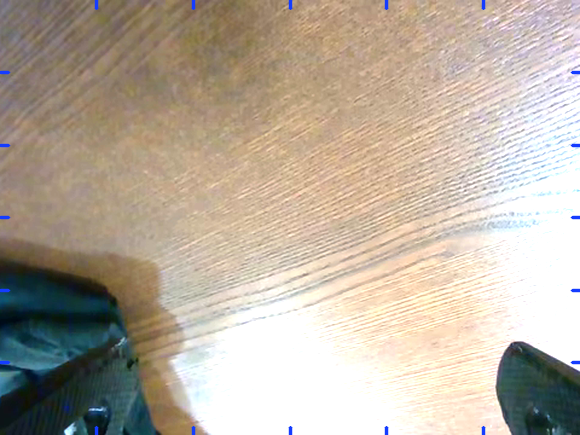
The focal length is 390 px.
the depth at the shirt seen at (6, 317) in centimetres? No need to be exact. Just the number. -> 29
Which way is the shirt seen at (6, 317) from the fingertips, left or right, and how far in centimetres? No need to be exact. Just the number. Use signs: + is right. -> -23
